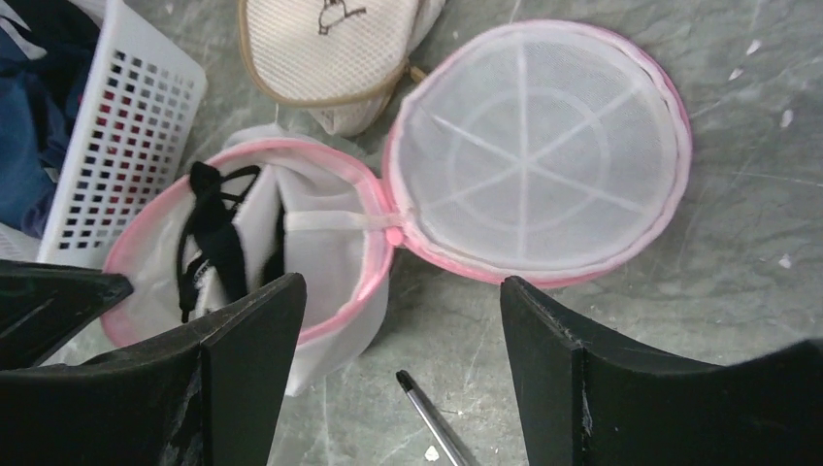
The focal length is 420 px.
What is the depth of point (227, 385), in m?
0.089
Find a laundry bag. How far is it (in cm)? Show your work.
Position in the image: (530, 189)
Endpoints: (105, 329), (678, 99)
Size in pixels = sqrt((678 - 105)**2 + (329 - 99)**2) = 617 px
True size ~ 34.4 cm
Depth = focal length * true size / size in pixels = 420 * 34.4 / 617 = 23.4 cm
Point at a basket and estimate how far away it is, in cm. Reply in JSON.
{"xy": [147, 80], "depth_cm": 34.1}
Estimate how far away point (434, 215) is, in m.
0.228
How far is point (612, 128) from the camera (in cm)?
21.6
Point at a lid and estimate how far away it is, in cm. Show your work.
Position in the image: (541, 136)
Endpoints: (388, 141), (688, 163)
Size in pixels = sqrt((688 - 388)**2 + (163 - 141)**2) = 301 px
True size ~ 15.2 cm
Depth = focal length * true size / size in pixels = 420 * 15.2 / 301 = 21.2 cm
